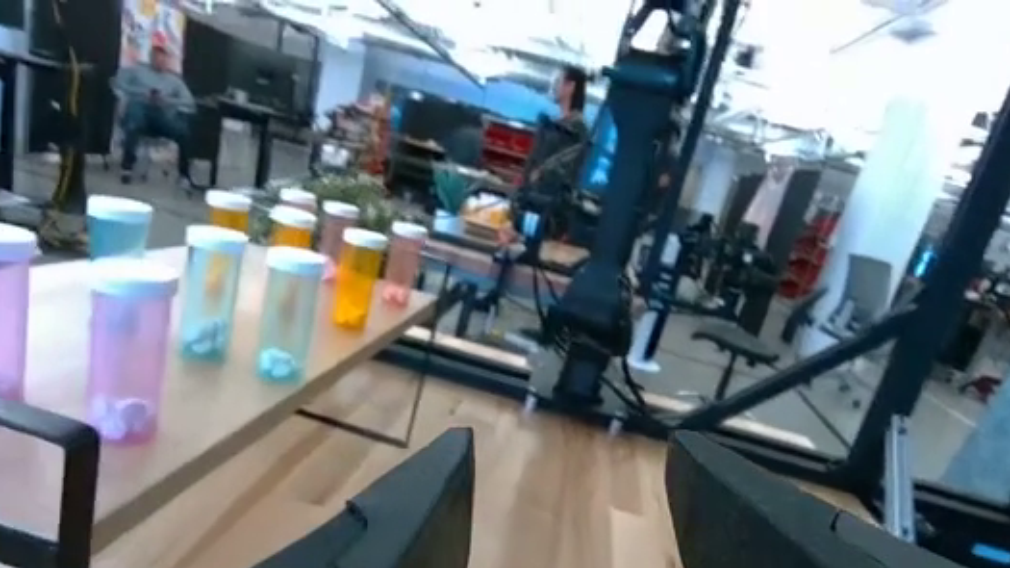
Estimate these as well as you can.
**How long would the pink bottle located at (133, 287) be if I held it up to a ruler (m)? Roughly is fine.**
Approx. 0.06 m.

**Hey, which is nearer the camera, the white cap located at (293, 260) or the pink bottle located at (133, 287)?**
The pink bottle.

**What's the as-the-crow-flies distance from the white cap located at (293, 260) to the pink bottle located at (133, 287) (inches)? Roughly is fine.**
Approx. 4 in.

